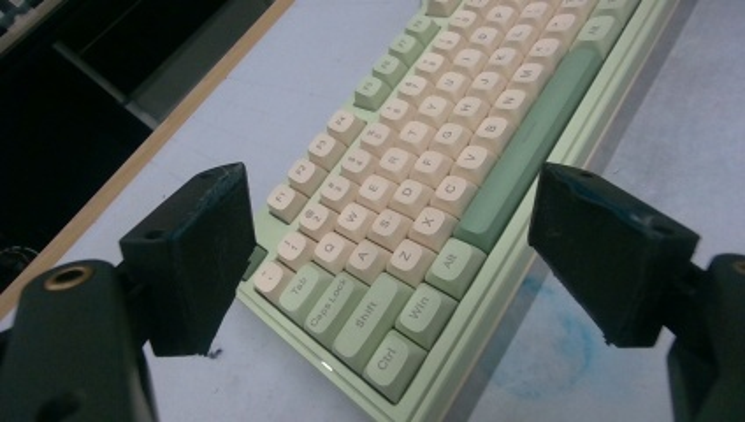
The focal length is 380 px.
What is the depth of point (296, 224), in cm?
20.8
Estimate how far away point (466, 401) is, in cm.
15.4
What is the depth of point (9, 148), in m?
1.296
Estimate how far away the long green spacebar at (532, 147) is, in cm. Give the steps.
Real span ~ 1.6 cm
Endpoints: (514, 137), (546, 156)
Span in the image = sqrt((546 - 514)**2 + (156 - 137)**2) = 37 px
Distance = focal length * real span / span in the image = 380 * 1.6 / 37 = 16.4 cm
